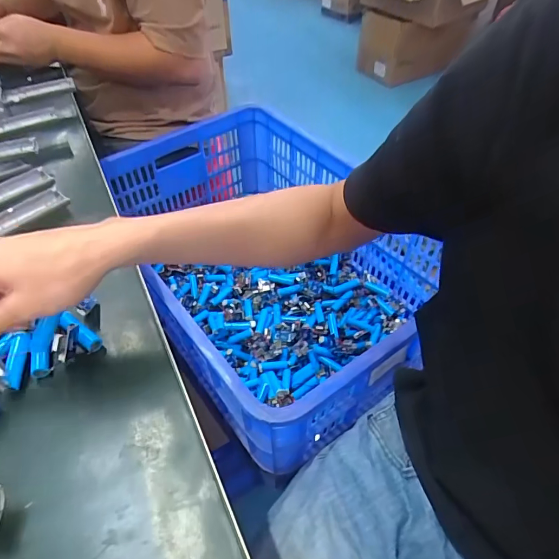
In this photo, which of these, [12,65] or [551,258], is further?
[12,65]

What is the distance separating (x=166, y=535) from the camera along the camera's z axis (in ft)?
0.866

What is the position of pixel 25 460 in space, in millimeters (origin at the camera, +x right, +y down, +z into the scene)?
(-198, 141, 302)

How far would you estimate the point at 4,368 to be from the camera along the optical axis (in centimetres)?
31.3

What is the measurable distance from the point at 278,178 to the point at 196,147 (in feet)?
0.594

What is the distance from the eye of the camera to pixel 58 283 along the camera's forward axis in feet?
0.898

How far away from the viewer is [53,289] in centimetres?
27.3

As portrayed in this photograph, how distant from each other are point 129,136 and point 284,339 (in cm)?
50.9

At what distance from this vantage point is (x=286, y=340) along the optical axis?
0.735 metres

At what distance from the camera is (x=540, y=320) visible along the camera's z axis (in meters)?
0.282

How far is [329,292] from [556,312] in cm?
52.1

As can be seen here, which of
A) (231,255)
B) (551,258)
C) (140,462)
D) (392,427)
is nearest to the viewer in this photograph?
(551,258)

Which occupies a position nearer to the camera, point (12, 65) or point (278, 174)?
point (12, 65)

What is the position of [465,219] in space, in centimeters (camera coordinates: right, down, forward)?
(12.7, -4.1, 29.1)

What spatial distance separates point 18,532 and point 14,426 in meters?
0.079

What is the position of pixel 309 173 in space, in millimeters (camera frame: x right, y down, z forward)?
(55, -201, 800)

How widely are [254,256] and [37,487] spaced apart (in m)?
0.252

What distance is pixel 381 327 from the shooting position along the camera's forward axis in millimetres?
713

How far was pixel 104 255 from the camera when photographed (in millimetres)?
286

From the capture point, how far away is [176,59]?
2.322 ft

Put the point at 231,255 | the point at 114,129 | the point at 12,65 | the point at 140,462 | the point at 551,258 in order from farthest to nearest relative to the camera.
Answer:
the point at 114,129
the point at 12,65
the point at 231,255
the point at 140,462
the point at 551,258

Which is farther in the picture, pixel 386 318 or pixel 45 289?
pixel 386 318

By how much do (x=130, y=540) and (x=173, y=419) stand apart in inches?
3.37
